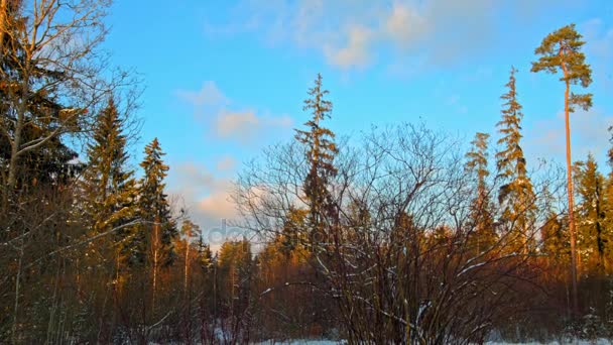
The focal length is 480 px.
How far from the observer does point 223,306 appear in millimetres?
6324

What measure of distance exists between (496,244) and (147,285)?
876 cm

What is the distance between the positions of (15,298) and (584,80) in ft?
70.5

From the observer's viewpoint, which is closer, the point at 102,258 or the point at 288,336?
the point at 102,258

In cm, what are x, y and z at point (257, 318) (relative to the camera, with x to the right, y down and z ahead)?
(-80, 239, 783)

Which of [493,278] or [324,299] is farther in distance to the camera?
[324,299]

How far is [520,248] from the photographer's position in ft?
17.0

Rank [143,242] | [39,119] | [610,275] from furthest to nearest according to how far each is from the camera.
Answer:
1. [143,242]
2. [610,275]
3. [39,119]

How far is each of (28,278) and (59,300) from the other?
1.13 meters

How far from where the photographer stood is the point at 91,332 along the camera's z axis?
943 cm

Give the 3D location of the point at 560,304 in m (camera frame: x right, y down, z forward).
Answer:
(6.99, 3.63, 13.19)

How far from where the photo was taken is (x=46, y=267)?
7570 mm

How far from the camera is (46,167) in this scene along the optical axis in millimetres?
12445

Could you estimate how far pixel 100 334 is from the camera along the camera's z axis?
25.5 ft

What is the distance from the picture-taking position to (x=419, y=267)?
16.6ft

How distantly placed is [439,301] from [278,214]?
2427 mm

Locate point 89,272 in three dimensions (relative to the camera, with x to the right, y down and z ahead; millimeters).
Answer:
(-4762, 2199, 10484)

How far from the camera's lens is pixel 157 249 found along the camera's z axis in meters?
17.9

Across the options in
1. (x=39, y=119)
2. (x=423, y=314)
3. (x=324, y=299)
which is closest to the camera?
(x=423, y=314)

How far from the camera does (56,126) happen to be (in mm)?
10141

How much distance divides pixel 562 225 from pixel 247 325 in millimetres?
3829

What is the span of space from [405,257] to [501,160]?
2387 millimetres

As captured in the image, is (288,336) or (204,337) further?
(288,336)
